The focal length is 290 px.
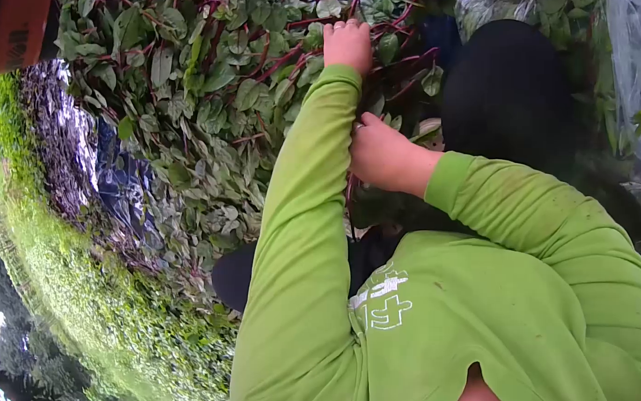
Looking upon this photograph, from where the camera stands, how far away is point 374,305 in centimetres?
25.4

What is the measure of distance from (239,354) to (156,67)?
573 mm

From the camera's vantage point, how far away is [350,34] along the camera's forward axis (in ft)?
1.361

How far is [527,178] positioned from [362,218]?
314 mm

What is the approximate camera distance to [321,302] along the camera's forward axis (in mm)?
235

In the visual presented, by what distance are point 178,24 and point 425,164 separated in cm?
53.6

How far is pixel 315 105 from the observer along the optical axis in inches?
13.70

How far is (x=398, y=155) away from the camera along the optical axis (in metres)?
0.339

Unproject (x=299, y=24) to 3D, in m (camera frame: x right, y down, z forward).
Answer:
(-0.052, -0.352, 0.497)

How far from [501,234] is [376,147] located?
19.1 centimetres

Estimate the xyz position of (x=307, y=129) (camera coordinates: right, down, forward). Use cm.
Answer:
(-1.7, -8.3, 33.0)

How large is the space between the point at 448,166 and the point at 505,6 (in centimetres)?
30.4

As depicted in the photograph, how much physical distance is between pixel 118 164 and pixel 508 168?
134.9 cm

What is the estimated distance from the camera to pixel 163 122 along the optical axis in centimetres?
65.8

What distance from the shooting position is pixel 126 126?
622 mm

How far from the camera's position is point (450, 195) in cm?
29.8

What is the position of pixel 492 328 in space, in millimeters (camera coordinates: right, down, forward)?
(126, 102, 172)

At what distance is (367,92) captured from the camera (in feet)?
1.809
